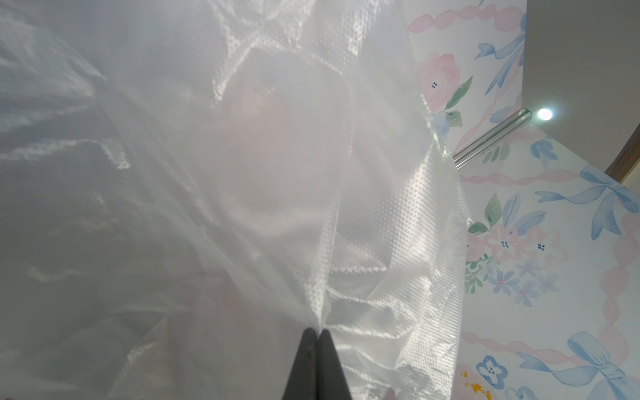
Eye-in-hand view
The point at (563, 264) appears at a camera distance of 606 mm.
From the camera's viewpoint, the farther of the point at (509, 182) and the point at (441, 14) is the point at (509, 182).
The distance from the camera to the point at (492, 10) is 525 mm.
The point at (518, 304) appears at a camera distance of 626 mm.
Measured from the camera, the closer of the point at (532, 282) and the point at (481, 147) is the point at (532, 282).
